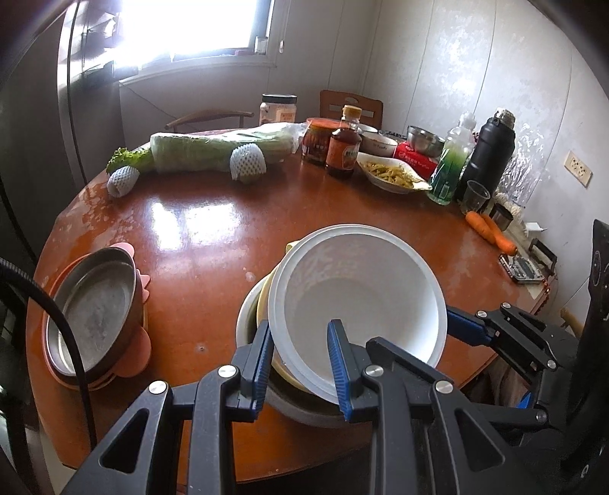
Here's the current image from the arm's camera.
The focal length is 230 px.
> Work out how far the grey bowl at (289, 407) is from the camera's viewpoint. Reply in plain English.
Depth: 126 mm.
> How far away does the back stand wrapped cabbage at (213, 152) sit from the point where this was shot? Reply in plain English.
Somewhere near 364 mm.
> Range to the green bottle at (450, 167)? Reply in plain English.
It's about 399 mm away.
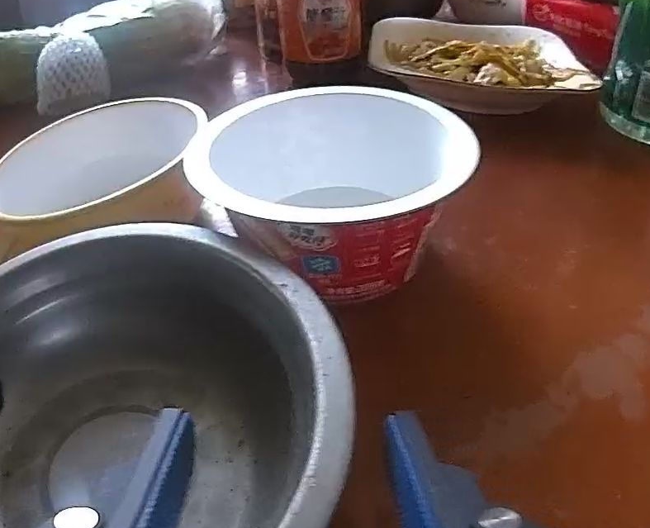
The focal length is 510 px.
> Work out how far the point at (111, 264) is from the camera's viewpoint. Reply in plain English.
Depth: 162 mm.
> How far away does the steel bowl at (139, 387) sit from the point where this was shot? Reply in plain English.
Somewhere near 163 mm.
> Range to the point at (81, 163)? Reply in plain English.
It's about 249 mm away.
